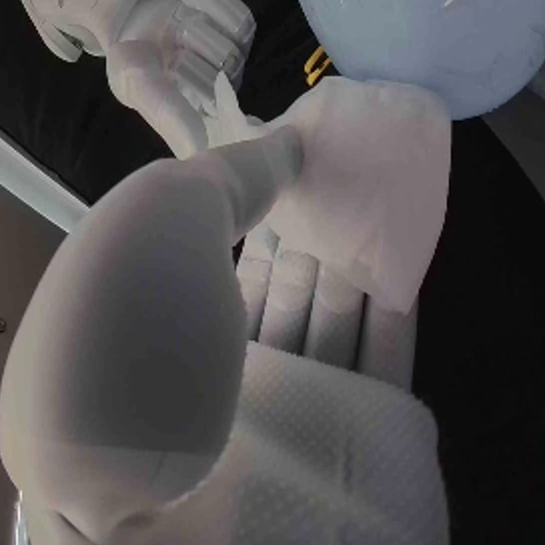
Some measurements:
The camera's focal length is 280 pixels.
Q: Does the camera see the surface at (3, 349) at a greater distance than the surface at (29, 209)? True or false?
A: false
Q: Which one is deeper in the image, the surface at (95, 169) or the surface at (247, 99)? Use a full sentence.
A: Comparing how far the surface at (247, 99) and the surface at (95, 169) are from the camera, the farther is the surface at (95, 169).
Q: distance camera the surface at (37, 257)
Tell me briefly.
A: The camera depth at the surface at (37, 257) is 41.5 inches.
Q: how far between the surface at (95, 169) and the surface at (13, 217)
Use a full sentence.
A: The vector from the surface at (95, 169) to the surface at (13, 217) has a length of 20.5 inches.
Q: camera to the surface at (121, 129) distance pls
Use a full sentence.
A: The distance from the camera to the surface at (121, 129) is 42.9 inches.
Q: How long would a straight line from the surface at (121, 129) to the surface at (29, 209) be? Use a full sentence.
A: The surface at (121, 129) and the surface at (29, 209) sit about 25.9 inches from each other.
